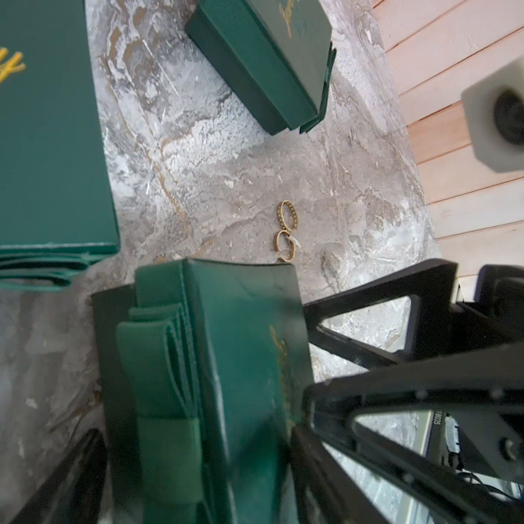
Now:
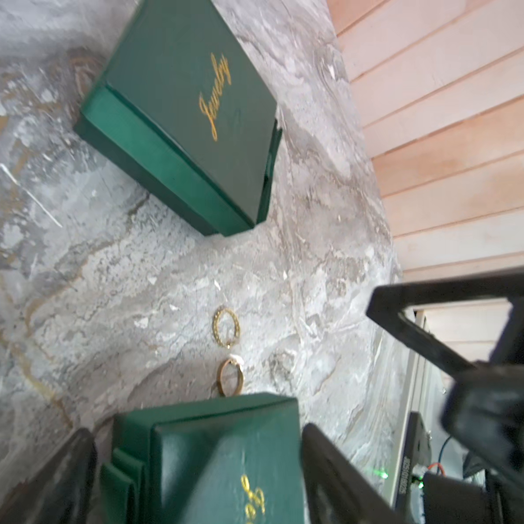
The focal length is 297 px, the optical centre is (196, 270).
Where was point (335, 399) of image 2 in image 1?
[375, 314]
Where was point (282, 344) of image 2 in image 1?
[330, 247]
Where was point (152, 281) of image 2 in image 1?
[235, 156]
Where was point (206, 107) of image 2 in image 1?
[283, 11]
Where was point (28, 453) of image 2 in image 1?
[165, 238]
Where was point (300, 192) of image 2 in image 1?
[343, 129]
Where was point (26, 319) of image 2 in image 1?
[161, 149]
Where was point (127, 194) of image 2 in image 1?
[218, 86]
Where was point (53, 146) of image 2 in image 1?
[171, 37]
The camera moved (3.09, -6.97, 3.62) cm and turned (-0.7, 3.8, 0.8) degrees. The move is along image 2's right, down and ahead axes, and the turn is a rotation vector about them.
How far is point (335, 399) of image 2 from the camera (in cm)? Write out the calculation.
In image 1: (375, 314)
Lens distortion: small, but non-square pixels can throw off triangulation
Depth by eye ≈ 25.2 cm
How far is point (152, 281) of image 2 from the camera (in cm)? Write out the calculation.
In image 1: (235, 156)
Lens distortion: small, but non-square pixels can throw off triangulation
Depth by eye ≈ 13.8 cm
